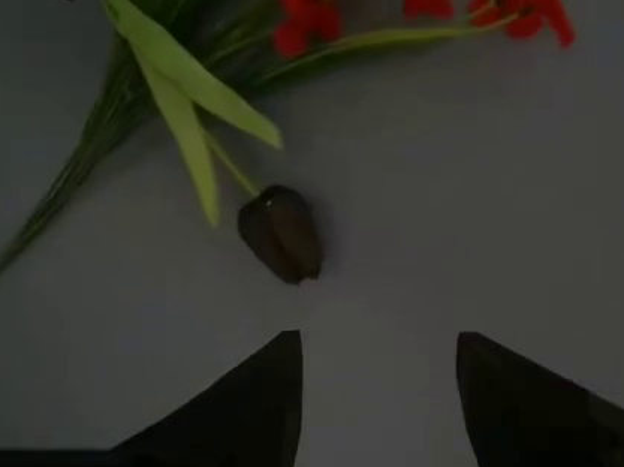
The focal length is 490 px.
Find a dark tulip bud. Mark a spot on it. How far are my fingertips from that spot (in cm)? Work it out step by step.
Where the fingertips would meet: at (385, 349), depth: about 10.9 cm
Dark tulip bud: at (282, 232), depth: about 21.7 cm
Ahead = object depth - fingertip depth = 21.7 - 10.9 = 10.8 cm
Right of the fingertips: about -3.5 cm
Down from the fingertips: about -3.4 cm
Total distance = sqrt(ahead^2 + right^2 + down^2) = sqrt(10.8^2 + (-3.5)^2 + (-3.4)^2) = 11.9 cm
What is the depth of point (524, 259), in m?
0.223
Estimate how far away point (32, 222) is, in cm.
27.8
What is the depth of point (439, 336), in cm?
23.6
